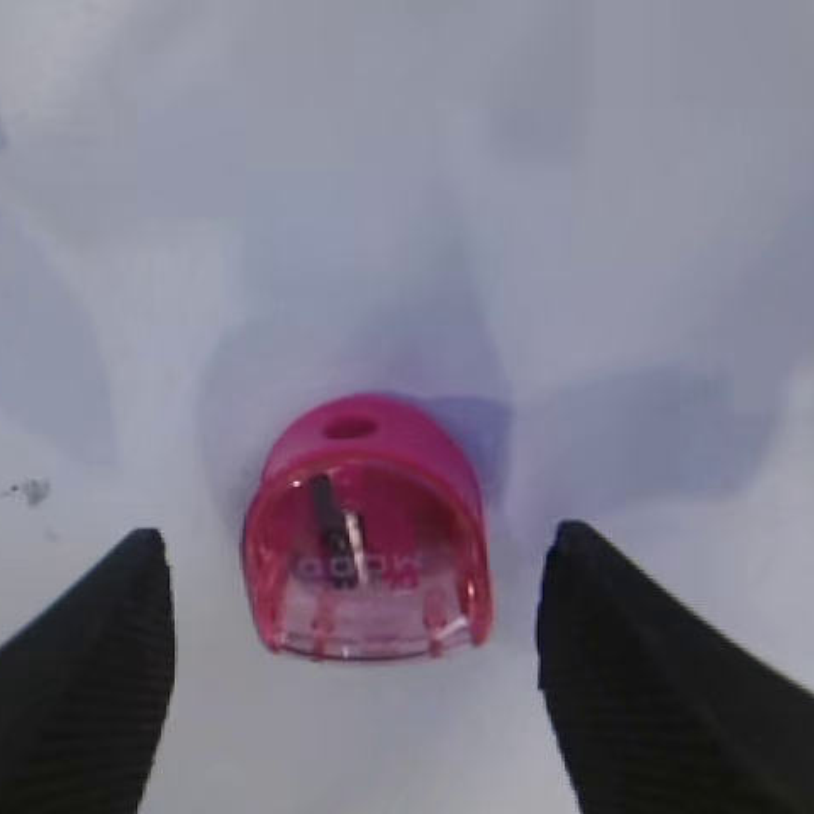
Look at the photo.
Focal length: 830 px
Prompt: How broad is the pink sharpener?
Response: 0.035 metres

